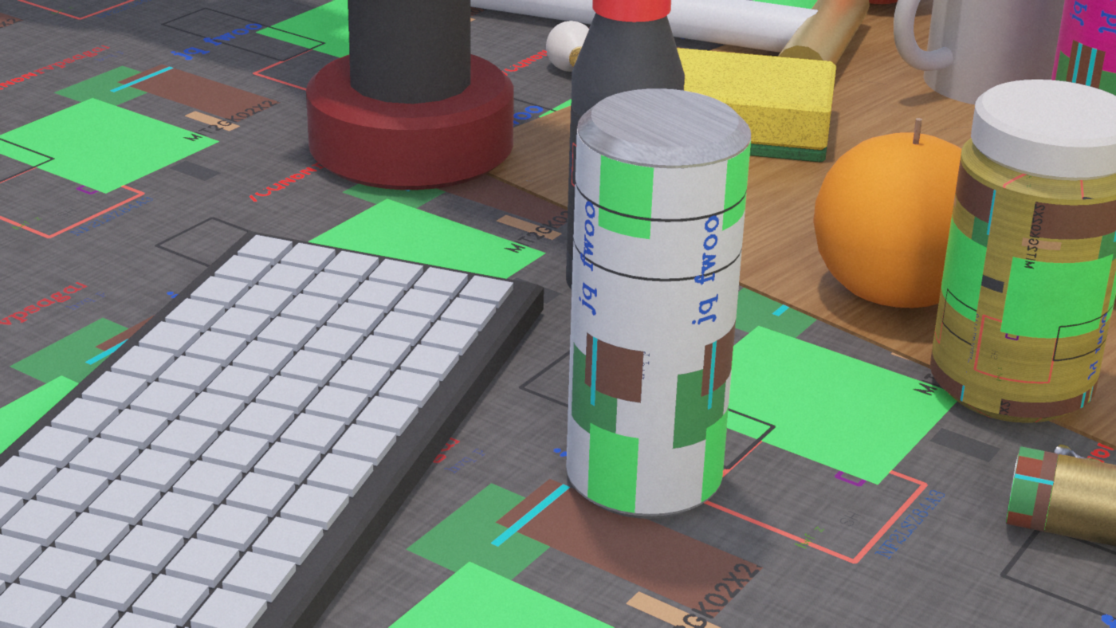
(1) Give me the depth of the point at (202, 336). Give it in metres. Reply in plain English.
Solution: The point at (202, 336) sits about 0.653 m away.
(2) What's the distance to the bulb located at (566, 44) from the camera position? Give it in metres. Reply in plain English.
Solution: It's about 0.915 m away.
(3) Straight-line distance, the jar located at (1030, 253) to the keyboard located at (248, 439)? Give it in metres. Reply in plain English.
Solution: The distance is about 0.271 m.
